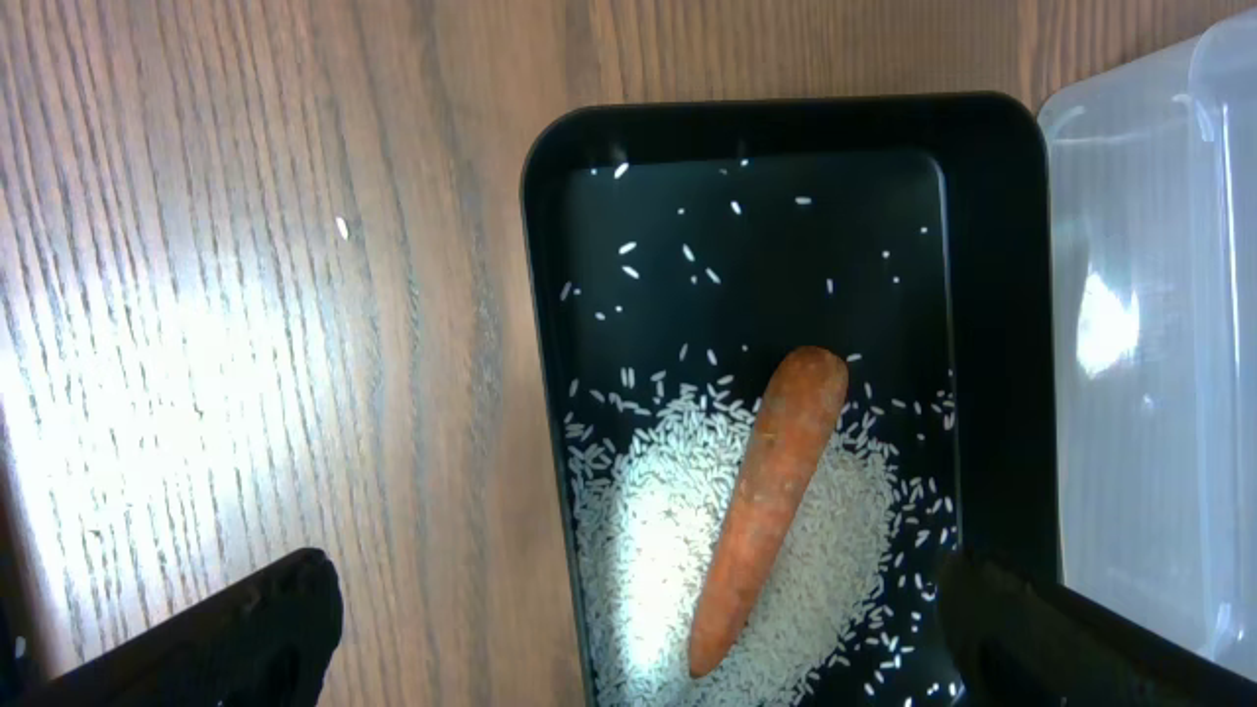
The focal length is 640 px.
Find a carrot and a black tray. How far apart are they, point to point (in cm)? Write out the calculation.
Carrot: at (806, 393), depth ≈ 22.2 cm
Black tray: at (918, 169), depth ≈ 25.6 cm
Gap across the image ≈ 10.4 cm
Depth gap = 25.6 − 22.2 = 3.4 cm
Total distance = √(gap across the image² + depth gap²) = √(10.4² + 3.4²) = 10.9 cm
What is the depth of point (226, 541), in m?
0.210
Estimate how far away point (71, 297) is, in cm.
19.3
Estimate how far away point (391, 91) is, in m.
0.211
